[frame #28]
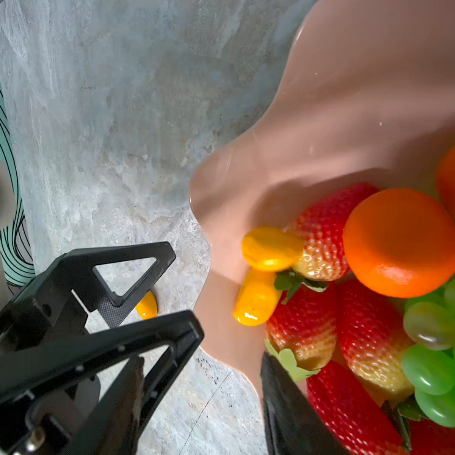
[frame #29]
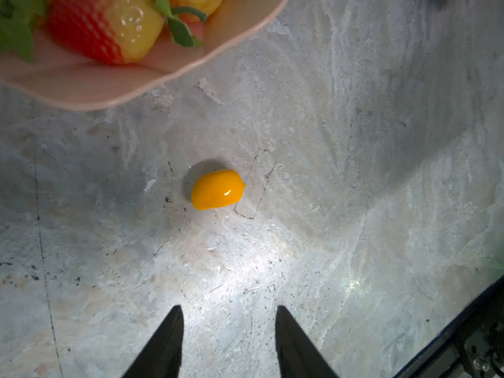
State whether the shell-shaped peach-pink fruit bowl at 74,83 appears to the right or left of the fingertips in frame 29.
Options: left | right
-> left
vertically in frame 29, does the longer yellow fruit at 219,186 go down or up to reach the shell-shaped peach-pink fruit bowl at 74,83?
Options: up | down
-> up
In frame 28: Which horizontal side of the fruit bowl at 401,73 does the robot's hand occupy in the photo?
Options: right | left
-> left
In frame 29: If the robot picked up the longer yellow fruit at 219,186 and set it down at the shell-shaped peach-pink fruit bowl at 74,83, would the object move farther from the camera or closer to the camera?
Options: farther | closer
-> closer
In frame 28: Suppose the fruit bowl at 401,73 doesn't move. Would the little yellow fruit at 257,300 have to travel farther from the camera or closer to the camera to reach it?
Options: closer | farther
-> closer
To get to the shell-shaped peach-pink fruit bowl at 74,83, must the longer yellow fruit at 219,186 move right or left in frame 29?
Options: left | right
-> left
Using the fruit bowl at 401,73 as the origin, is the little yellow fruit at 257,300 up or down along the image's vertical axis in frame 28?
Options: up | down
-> down
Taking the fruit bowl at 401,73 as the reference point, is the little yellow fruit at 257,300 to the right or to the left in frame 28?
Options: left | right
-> left
